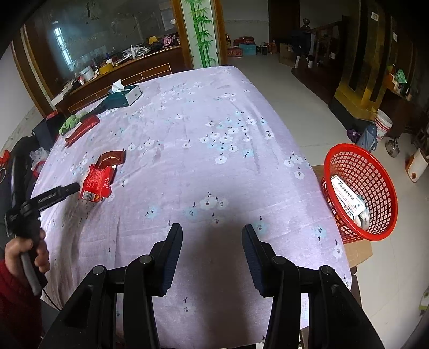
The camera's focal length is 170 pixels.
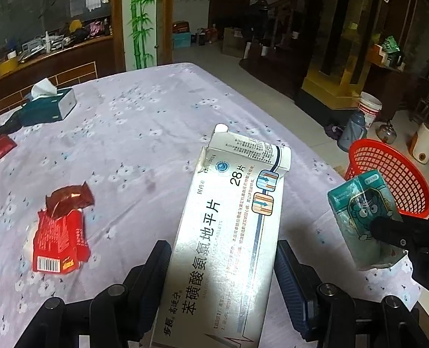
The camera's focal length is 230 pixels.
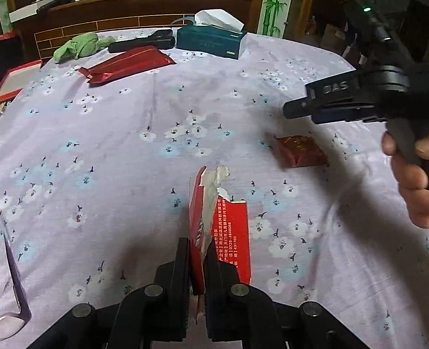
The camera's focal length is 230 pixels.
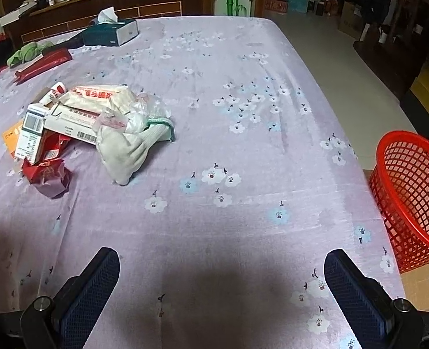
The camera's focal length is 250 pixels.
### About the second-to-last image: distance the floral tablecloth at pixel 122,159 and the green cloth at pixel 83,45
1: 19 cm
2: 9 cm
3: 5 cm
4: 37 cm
4

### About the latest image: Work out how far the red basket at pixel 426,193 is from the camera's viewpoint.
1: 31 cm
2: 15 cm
1

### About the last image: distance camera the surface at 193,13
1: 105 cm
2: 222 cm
1

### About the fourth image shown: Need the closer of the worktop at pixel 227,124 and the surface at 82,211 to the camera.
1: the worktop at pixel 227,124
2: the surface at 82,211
2

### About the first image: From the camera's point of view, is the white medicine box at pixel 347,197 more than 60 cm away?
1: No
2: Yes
1

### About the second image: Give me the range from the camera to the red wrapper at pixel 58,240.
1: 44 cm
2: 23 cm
2

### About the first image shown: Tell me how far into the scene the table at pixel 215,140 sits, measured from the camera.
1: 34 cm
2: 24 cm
1

